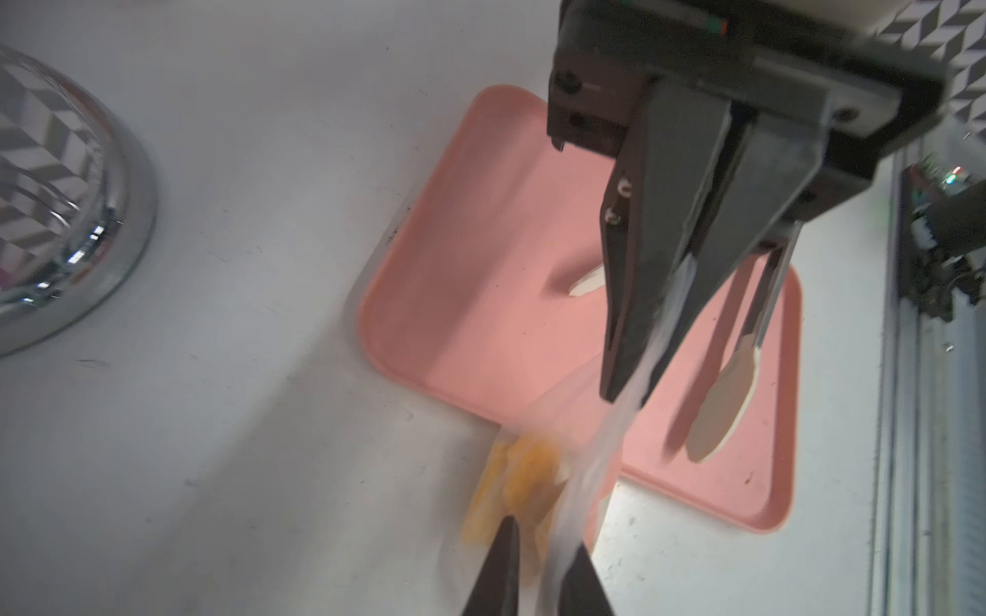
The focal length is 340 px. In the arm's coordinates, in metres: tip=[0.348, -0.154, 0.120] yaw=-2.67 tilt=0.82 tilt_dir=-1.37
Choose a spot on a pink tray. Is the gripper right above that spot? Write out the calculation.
Pink tray: pixel (474, 326)
Where the gripper would land: (465, 483)
Offset right in the picture ≈ 0.001 m
Offset up in the picture ≈ 0.084 m
Picture right, in the arm's axes = (cos(yaw), sin(yaw)) = (cos(-2.67), sin(-2.67)) = (-0.891, -0.454)
Picture up, in the arm's axes = (-sin(yaw), cos(yaw)) = (0.454, -0.891)
Move = offset right * picture right + offset up * picture up = 0.001 * (-0.891, -0.454) + 0.084 * (0.454, -0.891) = (0.037, -0.075) m
Target = tip + move = (0.348, -0.154) + (0.037, -0.075) = (0.385, -0.229) m
Distance to move = sqrt(0.037^2 + (-0.075)^2) = 0.084 m
Lined up (within 0.02 m)? 0.084 >= 0.02, so no
